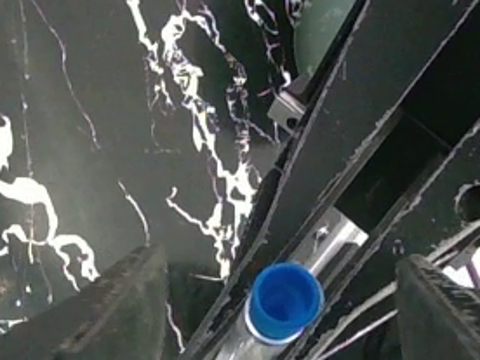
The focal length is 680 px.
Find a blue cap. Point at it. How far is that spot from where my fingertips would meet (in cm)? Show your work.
Where the fingertips would meet: at (284, 265), depth ≈ 14.9 cm
Blue cap: at (284, 301), depth ≈ 13.3 cm
Forward = object depth − fingertip depth = 13.3 − 14.9 = -1.6 cm
Right of the fingertips ≈ 0.0 cm
Down from the fingertips ≈ 0.5 cm
Distance = √(forward² + right² + down²) = √((-1.6)² + 0.0² + 0.5²) = 1.7 cm
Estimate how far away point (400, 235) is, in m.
0.16
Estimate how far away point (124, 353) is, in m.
0.11
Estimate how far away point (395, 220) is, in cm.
15.8
